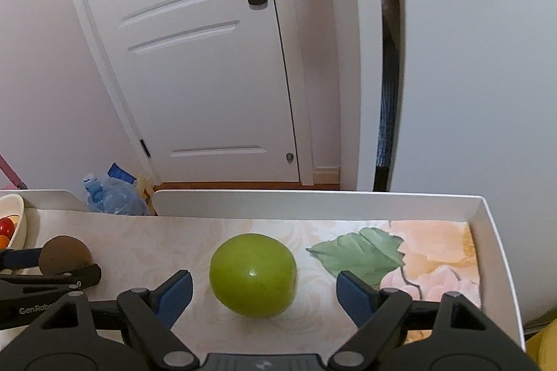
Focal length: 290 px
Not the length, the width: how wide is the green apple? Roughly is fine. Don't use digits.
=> fifty millimetres
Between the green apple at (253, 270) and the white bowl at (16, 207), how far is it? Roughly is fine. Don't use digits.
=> three hundred sixty-five millimetres
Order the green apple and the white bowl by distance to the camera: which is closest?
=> the green apple
